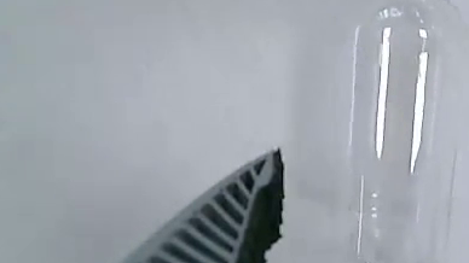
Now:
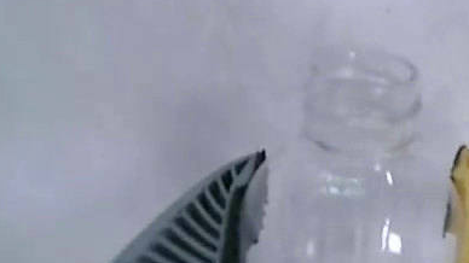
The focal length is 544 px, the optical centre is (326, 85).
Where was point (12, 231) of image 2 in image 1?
[214, 106]
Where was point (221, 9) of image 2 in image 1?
out of view
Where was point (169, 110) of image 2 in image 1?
out of view
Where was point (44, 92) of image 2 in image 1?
[206, 10]
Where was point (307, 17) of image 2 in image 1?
out of view
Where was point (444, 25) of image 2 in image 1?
out of view
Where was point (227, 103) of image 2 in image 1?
out of view
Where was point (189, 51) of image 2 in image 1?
out of view
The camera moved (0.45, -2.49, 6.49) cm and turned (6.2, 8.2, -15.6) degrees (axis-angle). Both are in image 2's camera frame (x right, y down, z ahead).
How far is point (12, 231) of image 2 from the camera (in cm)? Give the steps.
In image 1: (214, 106)
Lens distortion: small
Corrected for the turn = (214, 106) rotated by (-6.2, -8.2, 15.6) degrees = (120, 123)
Parallax in x = 120 − 12 = 108 px
Pixels from centre = 120 − 326 = -206 px
Depth = (focal length × move right − pixels from centre × move ahead) / parallax = (544 × 0.45 − (-206) × 6.49) / 108 = (244.8 − (-1336.94)) / 108 = 1581.74 / 108 = 14.6 cm
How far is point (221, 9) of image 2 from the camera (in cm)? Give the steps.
In image 1: out of view, so can't triangulate
Depth ≈ 14.6 cm
